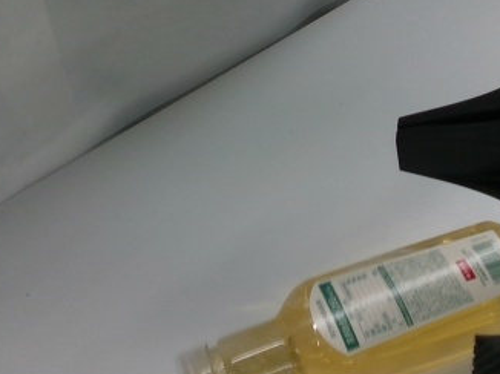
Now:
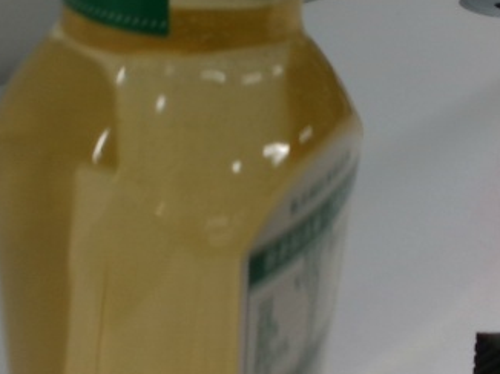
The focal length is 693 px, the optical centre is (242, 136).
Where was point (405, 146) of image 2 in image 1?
hidden
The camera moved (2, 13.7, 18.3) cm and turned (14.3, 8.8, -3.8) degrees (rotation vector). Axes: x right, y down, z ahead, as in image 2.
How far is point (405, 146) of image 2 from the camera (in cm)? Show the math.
In image 1: hidden, so can't triangulate
Estimated depth ≈ 34.5 cm
